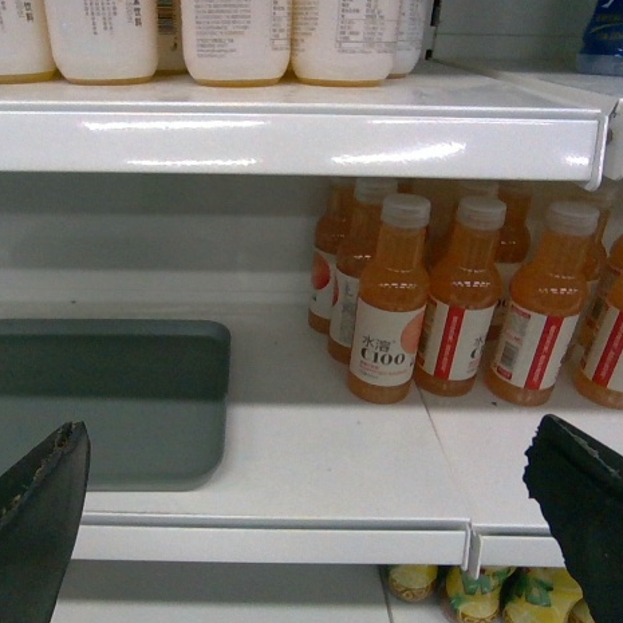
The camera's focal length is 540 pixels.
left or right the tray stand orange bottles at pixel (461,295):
right
